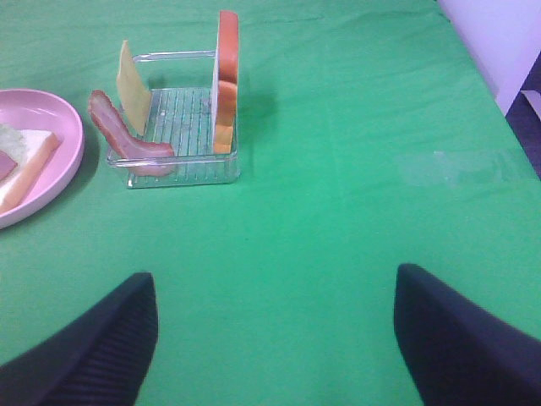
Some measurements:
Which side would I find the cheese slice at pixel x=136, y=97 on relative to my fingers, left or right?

Left

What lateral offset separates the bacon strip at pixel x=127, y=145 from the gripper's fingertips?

14.7 centimeters to the left

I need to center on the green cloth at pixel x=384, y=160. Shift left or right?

Right

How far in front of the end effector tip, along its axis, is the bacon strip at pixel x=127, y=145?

34.4 centimeters

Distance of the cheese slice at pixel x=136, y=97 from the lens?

51.3 centimeters

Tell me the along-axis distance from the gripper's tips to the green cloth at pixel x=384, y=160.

36.1 centimeters

